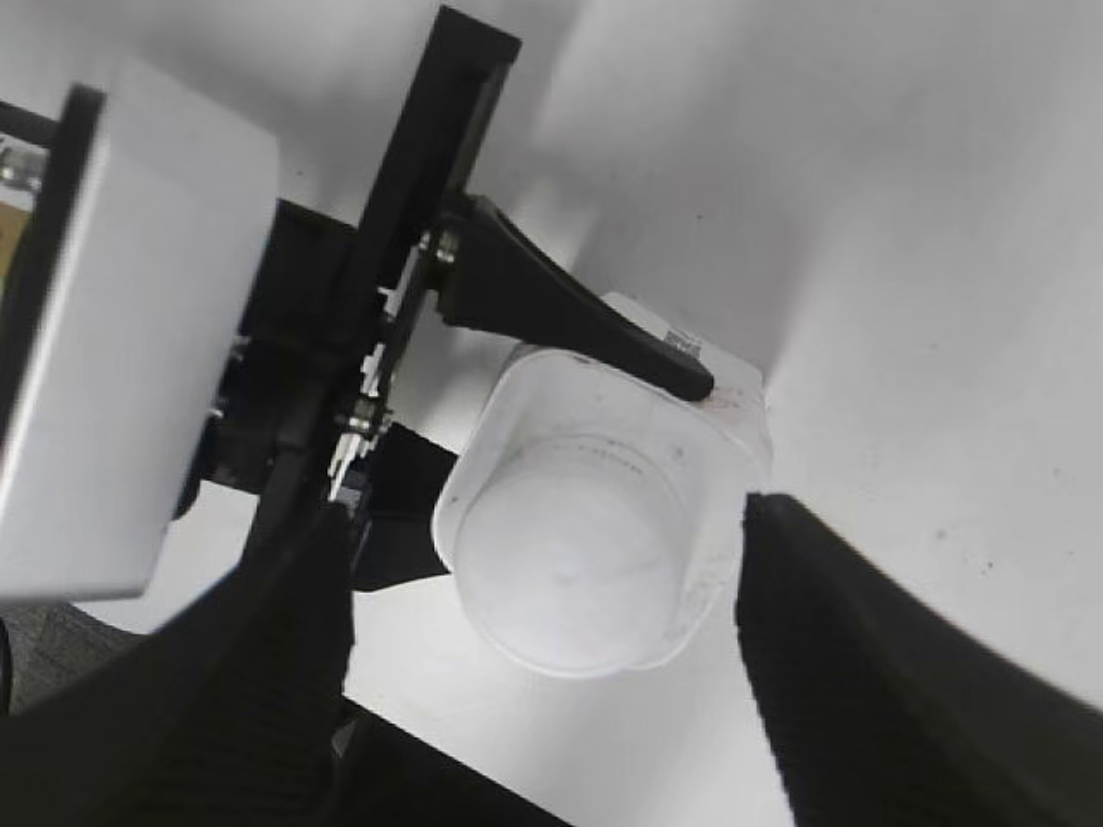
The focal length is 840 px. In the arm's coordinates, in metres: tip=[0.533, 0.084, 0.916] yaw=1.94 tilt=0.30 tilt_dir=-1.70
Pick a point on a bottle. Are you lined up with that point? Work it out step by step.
Bottle: pixel (707, 416)
Spot straight below the gripper: (573, 508)
Offset right in the image ~ 0.020 m
Offset up in the image ~ 0.006 m
Image right, in the arm's axes = (cos(yaw), sin(yaw)) = (cos(1.94), sin(1.94)) = (-0.361, 0.933)
Image up, in the arm's axes = (-sin(yaw), cos(yaw)) = (-0.933, -0.361)
Move = offset right * image right + offset up * image up = 0.020 * (-0.361, 0.933) + 0.006 * (-0.933, -0.361) = (-0.013, 0.016) m
New position = tip + move = (0.533, 0.084) + (-0.013, 0.016) = (0.520, 0.100) m
Length of the move = sqrt((-0.013)**2 + 0.016**2) = 0.021 m
Lined up (within 0.02 m)? 0.021 >= 0.02, so no
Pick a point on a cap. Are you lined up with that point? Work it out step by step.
Cap: pixel (569, 559)
Spot straight below the gripper: (573, 508)
Offset right in the image ~ 0.000 m
Offset up in the image ~ -0.009 m
Image right, in the arm's axes = (cos(yaw), sin(yaw)) = (cos(1.94), sin(1.94)) = (-0.361, 0.933)
Image up, in the arm's axes = (-sin(yaw), cos(yaw)) = (-0.933, -0.361)
Move = offset right * image right + offset up * image up = 0.000 * (-0.361, 0.933) + (-0.009) * (-0.933, -0.361) = (0.008, 0.003) m
New position = tip + move = (0.533, 0.084) + (0.008, 0.003) = (0.541, 0.087) m
Length of the move = sqrt(0.008**2 + 0.003**2) = 0.009 m
Lined up (within 0.02 m)? 0.009 < 0.02, so yes
